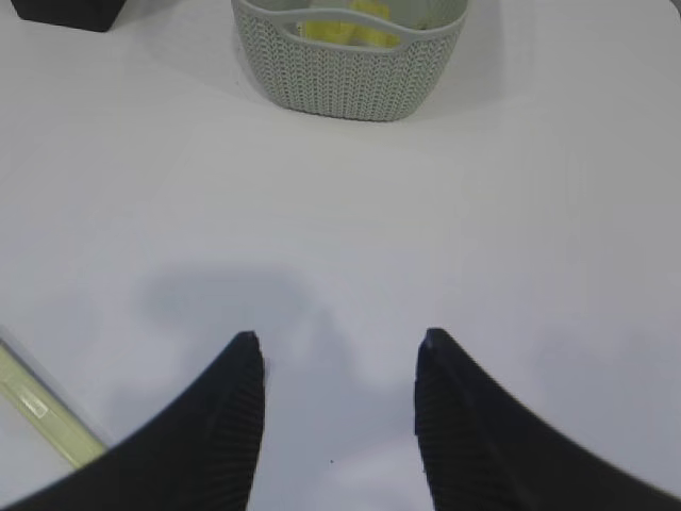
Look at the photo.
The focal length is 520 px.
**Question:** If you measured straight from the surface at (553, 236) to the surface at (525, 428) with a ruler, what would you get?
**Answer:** About 28.8 cm

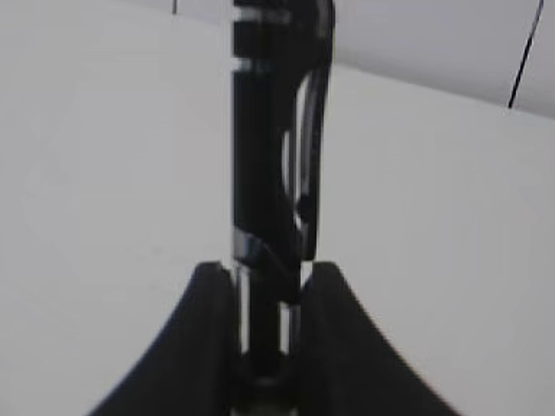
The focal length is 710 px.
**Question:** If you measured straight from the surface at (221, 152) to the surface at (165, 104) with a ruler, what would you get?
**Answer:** About 9.6 cm

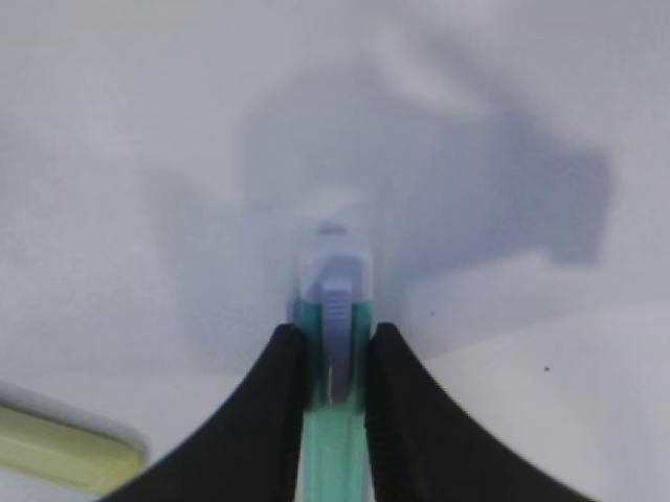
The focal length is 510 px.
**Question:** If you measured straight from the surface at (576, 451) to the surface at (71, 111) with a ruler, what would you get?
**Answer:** About 14.5 cm

